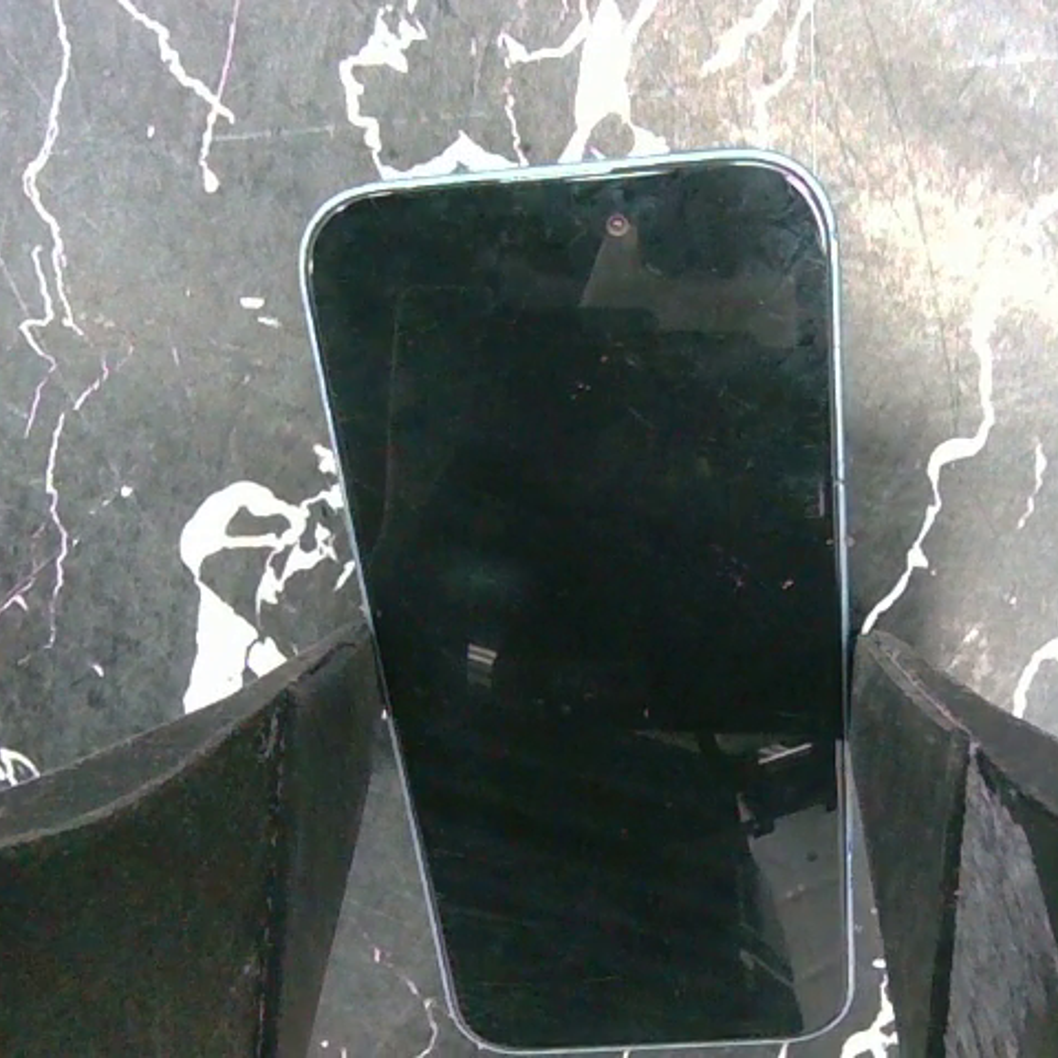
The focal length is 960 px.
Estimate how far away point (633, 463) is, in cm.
13.3
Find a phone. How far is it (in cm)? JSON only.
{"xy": [576, 318], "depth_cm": 12.6}
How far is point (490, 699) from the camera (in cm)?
14.7
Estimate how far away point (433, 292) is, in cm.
12.5
